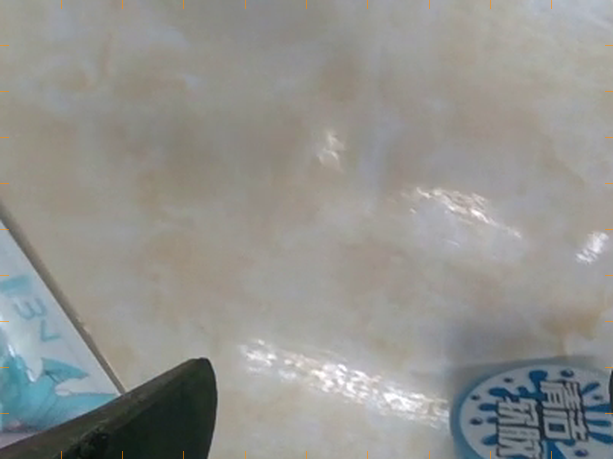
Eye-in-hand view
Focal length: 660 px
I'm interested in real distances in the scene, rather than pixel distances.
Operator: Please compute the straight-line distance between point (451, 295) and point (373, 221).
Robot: About 3.9 cm apart.
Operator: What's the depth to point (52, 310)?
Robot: I'd say 25.2 cm.
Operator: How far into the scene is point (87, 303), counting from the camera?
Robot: Estimated at 25.0 cm.
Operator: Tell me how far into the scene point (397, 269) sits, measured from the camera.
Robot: 23.0 cm.
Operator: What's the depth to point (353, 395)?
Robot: I'd estimate 25.2 cm.
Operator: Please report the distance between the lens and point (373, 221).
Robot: Its depth is about 22.4 cm.
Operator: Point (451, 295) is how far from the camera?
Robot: It's about 23.1 cm away.
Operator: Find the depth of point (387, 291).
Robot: Close to 23.3 cm.
